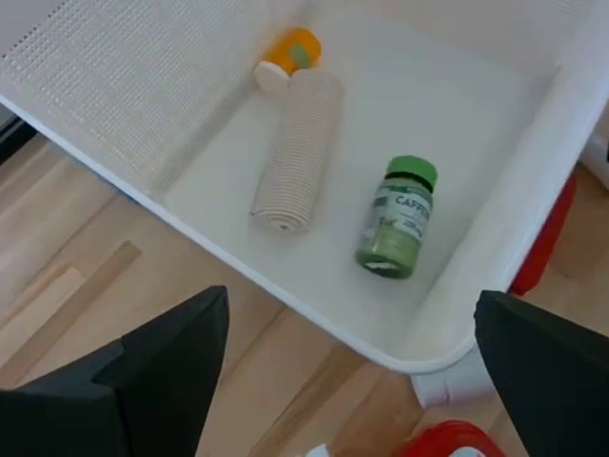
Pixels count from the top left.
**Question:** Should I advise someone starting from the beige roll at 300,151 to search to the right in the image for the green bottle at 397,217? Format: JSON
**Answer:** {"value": "yes"}

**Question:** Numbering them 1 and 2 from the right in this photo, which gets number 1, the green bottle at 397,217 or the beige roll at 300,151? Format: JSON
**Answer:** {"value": "the green bottle"}

